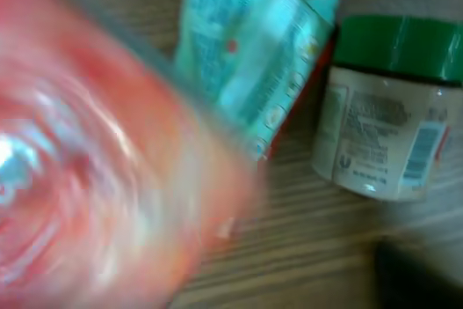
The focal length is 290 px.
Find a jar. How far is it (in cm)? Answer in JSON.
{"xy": [407, 57], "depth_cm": 12.0}
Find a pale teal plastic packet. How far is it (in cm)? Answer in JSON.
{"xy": [254, 34], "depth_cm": 12.7}
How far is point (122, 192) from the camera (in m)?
0.150
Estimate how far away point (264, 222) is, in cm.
21.0
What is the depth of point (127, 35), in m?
0.150
